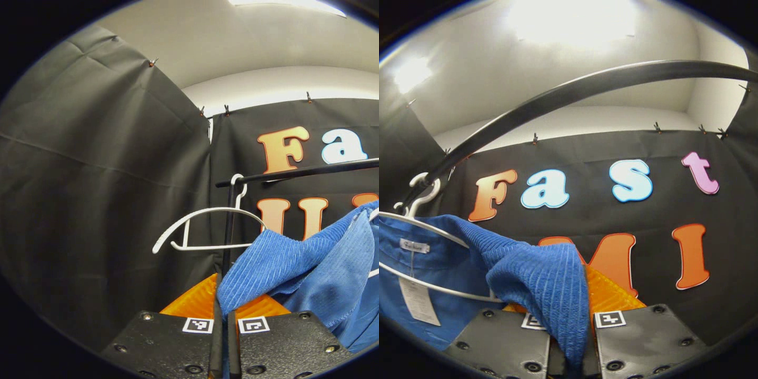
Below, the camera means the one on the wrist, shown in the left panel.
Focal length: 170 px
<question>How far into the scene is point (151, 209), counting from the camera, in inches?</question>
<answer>25.3 inches</answer>
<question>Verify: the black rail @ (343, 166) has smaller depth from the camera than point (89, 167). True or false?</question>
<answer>true</answer>
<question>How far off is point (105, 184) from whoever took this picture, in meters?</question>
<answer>0.489 meters</answer>
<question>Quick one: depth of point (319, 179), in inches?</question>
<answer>21.6 inches</answer>
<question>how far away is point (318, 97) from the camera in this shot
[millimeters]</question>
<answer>626 millimeters</answer>
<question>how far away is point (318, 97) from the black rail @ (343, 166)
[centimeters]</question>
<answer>88.4 centimeters</answer>
